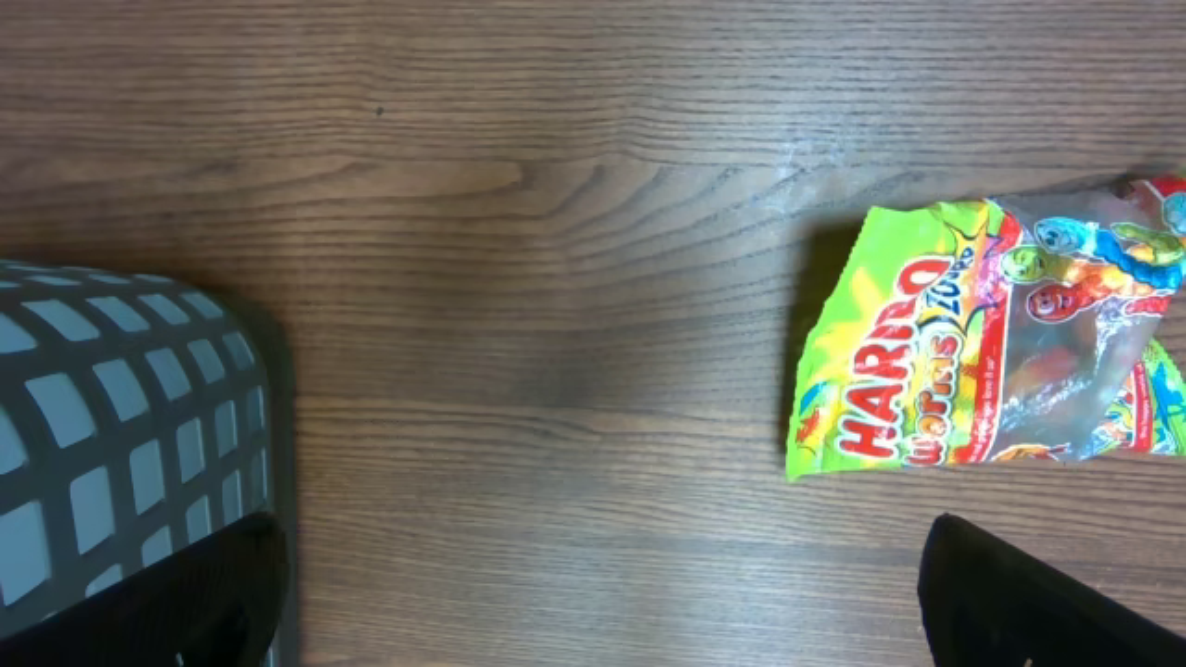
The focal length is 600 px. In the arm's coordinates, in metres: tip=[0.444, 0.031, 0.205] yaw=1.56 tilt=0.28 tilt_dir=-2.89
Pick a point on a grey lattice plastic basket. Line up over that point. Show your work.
Grey lattice plastic basket: pixel (138, 453)
Spot straight below the gripper: (624, 326)
Gap right in the image ~ -0.157 m
Gap up in the image ~ -0.026 m
Image right, in the arm's axes = (cos(yaw), sin(yaw)) = (cos(1.56), sin(1.56)) = (0.011, 1.000)
Image up, in the arm's axes = (-sin(yaw), cos(yaw)) = (-1.000, 0.011)
Move = gap right * image right + gap up * image up = -0.157 * (0.011, 1.000) + (-0.026) * (-1.000, 0.011) = (0.024, -0.157) m
Goal = tip + move = (0.444, 0.031) + (0.024, -0.157) = (0.468, -0.126) m
Distance to move = sqrt(0.024**2 + (-0.157)**2) = 0.159 m
Lined up to begin with (within 0.02 m)? 0.159 >= 0.02, so no
